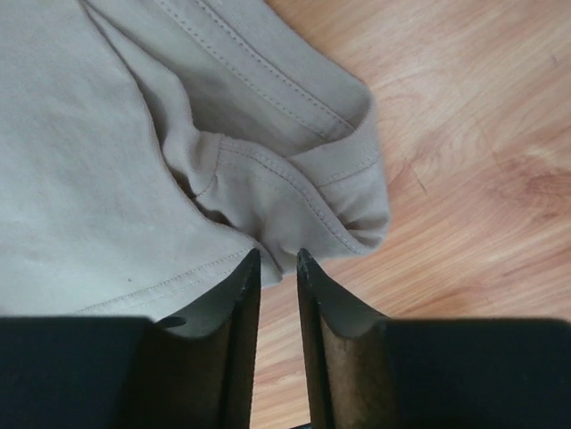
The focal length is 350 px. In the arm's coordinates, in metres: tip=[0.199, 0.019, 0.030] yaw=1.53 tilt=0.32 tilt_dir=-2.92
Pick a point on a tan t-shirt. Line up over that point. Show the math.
Tan t-shirt: at (179, 136)
Spot straight below the gripper: (280, 252)
Gap right in the image ≈ -0.037 m
Gap up in the image ≈ 0.053 m
Image right, in the arm's axes = (cos(yaw), sin(yaw)) = (cos(1.53), sin(1.53)) = (0.041, 0.999)
Image up, in the arm's axes = (-sin(yaw), cos(yaw)) = (-0.999, 0.041)
Move = gap right × image right + gap up × image up = -0.037 × (0.041, 0.999) + 0.053 × (-0.999, 0.041) = (-0.054, -0.035) m
Goal = tip + move = (0.199, 0.019) + (-0.054, -0.035) = (0.145, -0.016) m
Length of the move = √((-0.054)² + (-0.035)²) = 0.064 m
Lined up already (within 0.02 m)? 0.064 ≥ 0.02, so no
